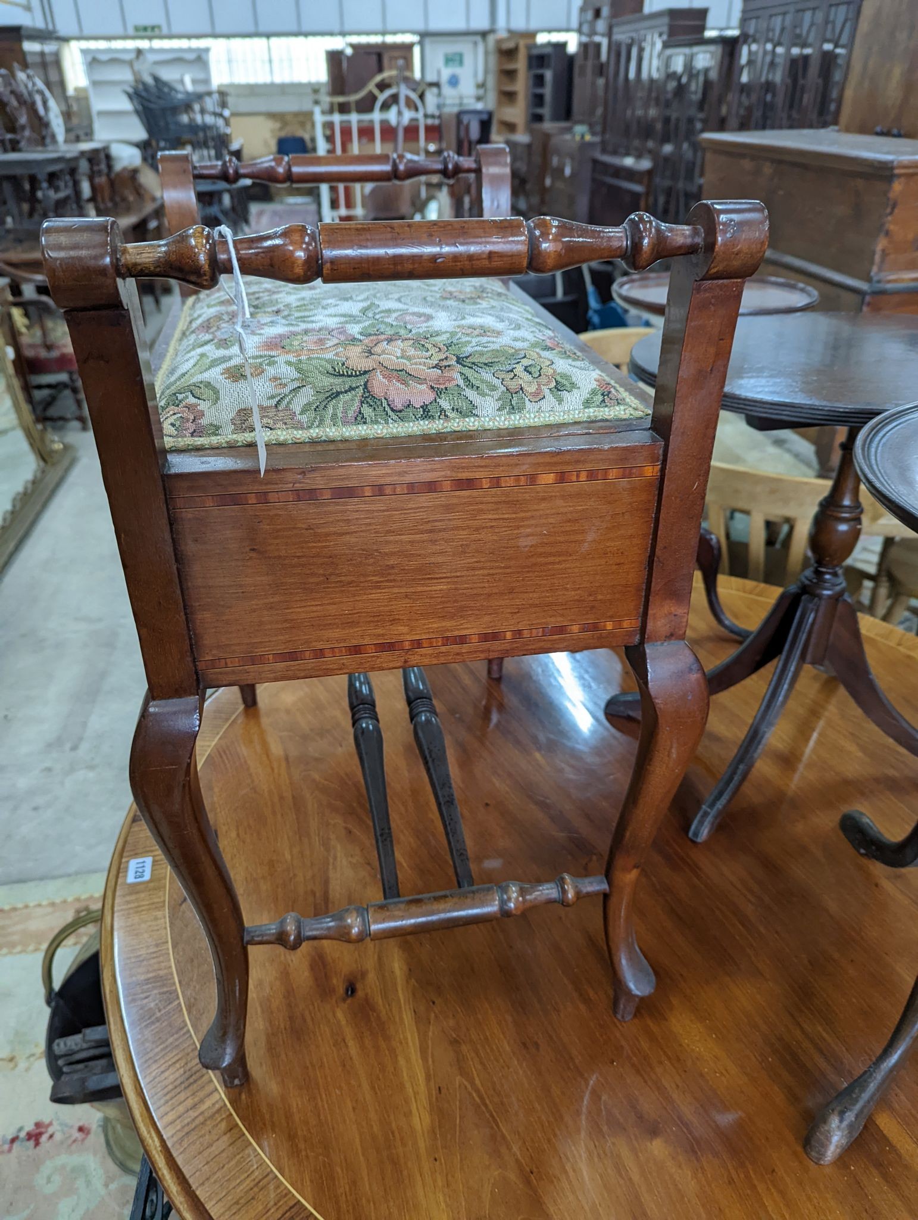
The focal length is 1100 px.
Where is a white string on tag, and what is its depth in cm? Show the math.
Position in the image: (240, 335)
Opposite edges: (225, 224), (262, 476)
Apparent size = √((262 - 225)² + (476 - 224)²) = 255 px
Actual size ≈ 15.4 cm
Depth = focal length · actual size / apparent size = 1100 · 15.4 / 255 = 66.4 cm
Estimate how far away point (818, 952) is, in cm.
103.5
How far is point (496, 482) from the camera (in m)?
0.736
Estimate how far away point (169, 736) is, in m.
0.759
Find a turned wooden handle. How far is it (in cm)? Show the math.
Position in the image: (397, 249)
Opposite edges: (46, 264), (763, 239)
Apparent size = √((763 - 46)² + (264 - 239)²) = 717 px
Actual size ≈ 42.1 cm
Depth = focal length · actual size / apparent size = 1100 · 42.1 / 717 = 64.6 cm
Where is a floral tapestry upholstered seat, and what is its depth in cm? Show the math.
Position in the image: (373, 366)
Opposite edges: (161, 370), (636, 399)
Apparent size = √((636 - 161)² + (399 - 370)²) = 476 px
Actual size ≈ 35.4 cm
Depth = focal length · actual size / apparent size = 1100 · 35.4 / 476 = 81.8 cm
